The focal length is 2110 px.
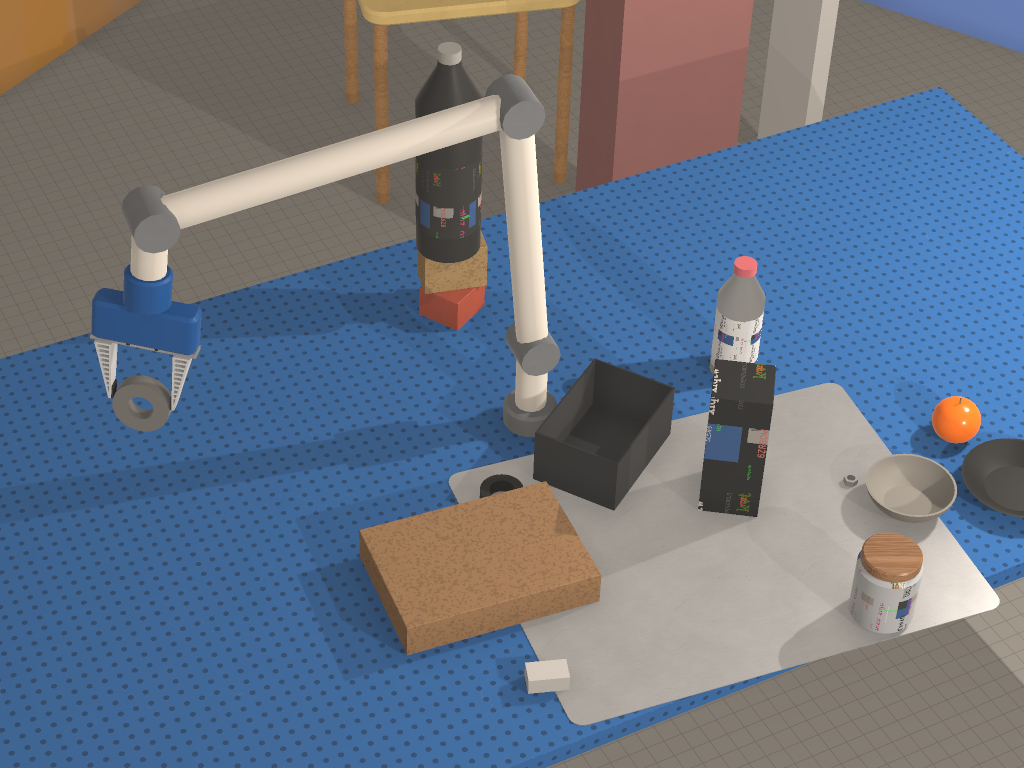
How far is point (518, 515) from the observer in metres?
2.588

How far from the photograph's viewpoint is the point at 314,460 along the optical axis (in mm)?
2723

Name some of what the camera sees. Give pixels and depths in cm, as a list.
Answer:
- bottle (739, 315): 277.9 cm
- bin (603, 433): 277.0 cm

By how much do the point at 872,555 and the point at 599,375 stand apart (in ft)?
1.571

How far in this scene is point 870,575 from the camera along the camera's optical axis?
8.109 feet

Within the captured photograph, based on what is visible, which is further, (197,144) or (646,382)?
(197,144)

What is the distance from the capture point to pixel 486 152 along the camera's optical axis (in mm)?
4553

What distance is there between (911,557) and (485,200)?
2102 millimetres

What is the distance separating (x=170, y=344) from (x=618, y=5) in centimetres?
148.8

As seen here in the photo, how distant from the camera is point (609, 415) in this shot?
2796 mm

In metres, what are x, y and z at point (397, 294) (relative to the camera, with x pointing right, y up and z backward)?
(-0.162, 0.126, -2.983)

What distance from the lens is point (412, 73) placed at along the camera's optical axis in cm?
477.9

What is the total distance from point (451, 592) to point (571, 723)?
214 millimetres

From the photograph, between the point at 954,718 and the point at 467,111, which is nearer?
the point at 467,111

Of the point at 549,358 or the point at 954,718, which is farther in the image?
the point at 954,718

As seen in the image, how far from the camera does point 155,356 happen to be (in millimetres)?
2869

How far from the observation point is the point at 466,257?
9.365ft

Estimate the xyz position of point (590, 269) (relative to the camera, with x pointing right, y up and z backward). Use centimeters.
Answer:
(11.3, 16.5, -303.7)
